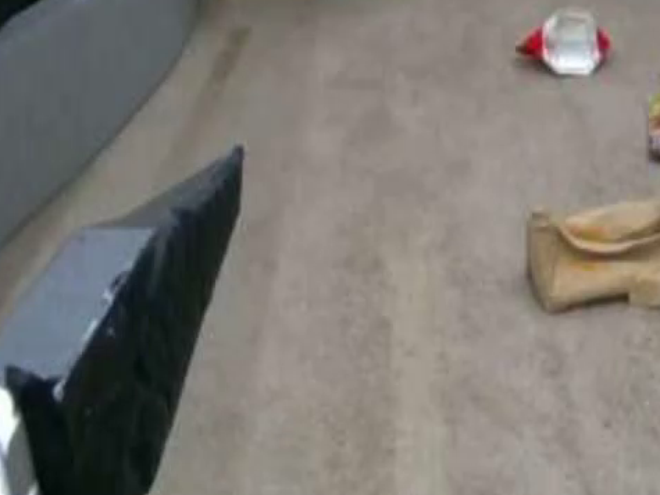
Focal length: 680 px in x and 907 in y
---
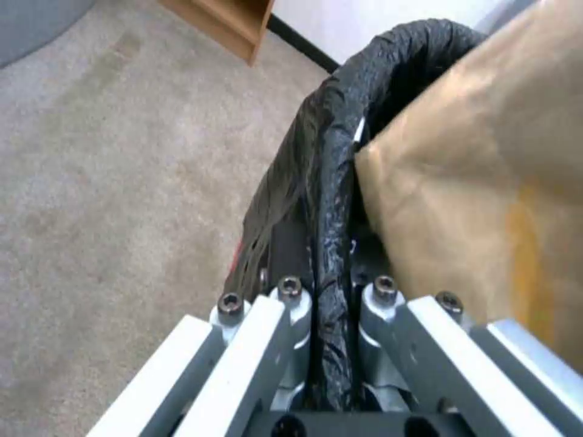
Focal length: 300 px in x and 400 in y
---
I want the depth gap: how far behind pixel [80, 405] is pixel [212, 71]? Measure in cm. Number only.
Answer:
49.8
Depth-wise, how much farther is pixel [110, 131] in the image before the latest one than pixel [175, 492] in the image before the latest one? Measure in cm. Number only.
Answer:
50.0
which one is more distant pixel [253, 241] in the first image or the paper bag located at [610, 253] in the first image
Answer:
pixel [253, 241] in the first image
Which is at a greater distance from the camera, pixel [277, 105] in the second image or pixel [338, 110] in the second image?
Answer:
pixel [277, 105] in the second image
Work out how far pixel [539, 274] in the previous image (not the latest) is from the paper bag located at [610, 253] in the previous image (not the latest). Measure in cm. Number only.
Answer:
7.8
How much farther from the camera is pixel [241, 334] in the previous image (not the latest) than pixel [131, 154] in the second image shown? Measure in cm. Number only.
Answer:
20.0
